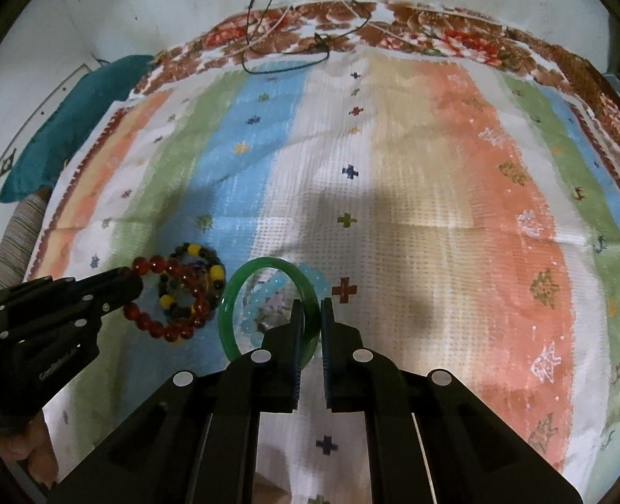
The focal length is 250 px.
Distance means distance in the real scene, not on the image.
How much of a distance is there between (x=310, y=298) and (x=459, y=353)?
123 millimetres

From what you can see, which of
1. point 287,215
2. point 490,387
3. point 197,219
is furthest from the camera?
point 197,219

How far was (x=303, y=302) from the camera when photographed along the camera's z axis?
0.122m

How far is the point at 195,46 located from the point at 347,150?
742 mm

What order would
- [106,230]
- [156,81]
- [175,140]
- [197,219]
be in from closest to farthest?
[197,219]
[106,230]
[175,140]
[156,81]

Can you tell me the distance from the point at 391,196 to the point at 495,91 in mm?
353

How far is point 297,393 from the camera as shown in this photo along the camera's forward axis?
0.228 feet

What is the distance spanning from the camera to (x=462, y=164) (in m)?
0.222

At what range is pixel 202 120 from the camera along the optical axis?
1.129 feet

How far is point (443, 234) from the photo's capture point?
19.1cm

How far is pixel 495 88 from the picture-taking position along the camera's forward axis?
288 mm

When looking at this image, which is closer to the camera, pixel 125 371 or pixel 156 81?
pixel 125 371

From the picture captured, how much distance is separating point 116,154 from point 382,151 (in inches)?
19.68

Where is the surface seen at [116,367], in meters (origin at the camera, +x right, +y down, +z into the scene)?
(-0.200, 0.120, 0.181)

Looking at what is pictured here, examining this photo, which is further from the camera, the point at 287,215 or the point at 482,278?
the point at 287,215

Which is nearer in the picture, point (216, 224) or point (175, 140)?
point (216, 224)

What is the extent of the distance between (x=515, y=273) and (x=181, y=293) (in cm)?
30.2

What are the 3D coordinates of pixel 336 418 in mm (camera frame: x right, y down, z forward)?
(17, 114, 145)

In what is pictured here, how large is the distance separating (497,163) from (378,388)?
0.287m

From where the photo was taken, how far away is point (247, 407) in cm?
5.7

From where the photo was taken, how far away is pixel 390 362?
75mm

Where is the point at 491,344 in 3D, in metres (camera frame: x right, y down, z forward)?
(0.139, 0.072, 0.146)

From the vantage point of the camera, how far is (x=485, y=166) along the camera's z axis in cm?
21.7
